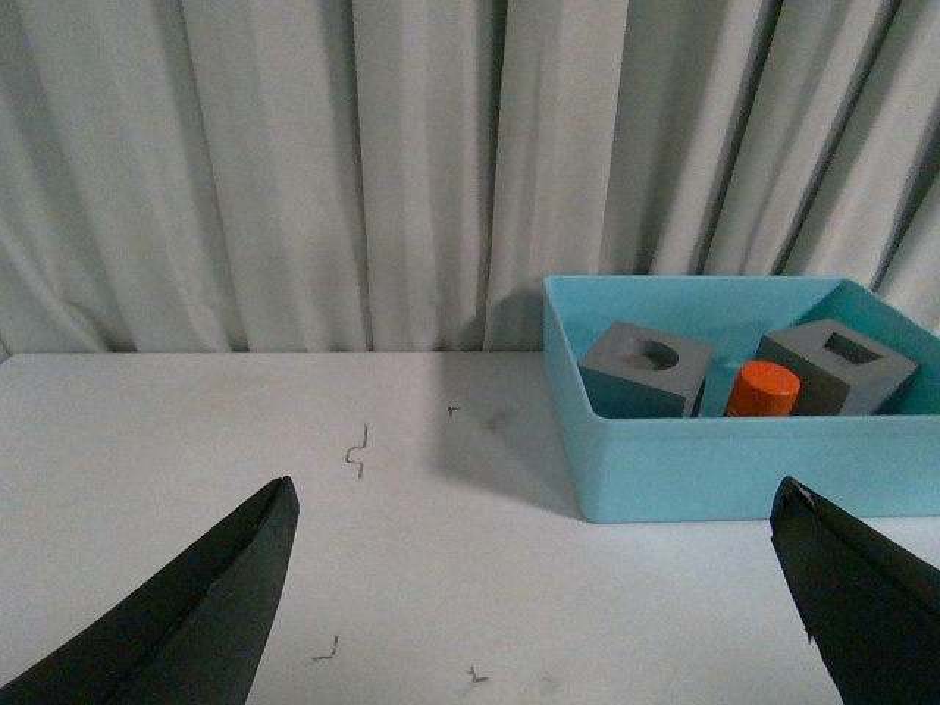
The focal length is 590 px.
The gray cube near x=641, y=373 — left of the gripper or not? No.
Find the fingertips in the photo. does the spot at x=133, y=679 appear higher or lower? Lower.
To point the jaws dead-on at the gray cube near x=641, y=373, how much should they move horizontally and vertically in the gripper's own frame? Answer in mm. Right by 126 mm / down by 168 mm.
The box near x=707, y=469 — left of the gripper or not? No.
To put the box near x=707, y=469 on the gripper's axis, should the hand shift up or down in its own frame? Down.
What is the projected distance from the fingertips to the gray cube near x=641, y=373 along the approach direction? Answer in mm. About 314 mm.
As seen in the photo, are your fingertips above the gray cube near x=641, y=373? No.
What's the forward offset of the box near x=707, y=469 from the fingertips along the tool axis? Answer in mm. About 237 mm.
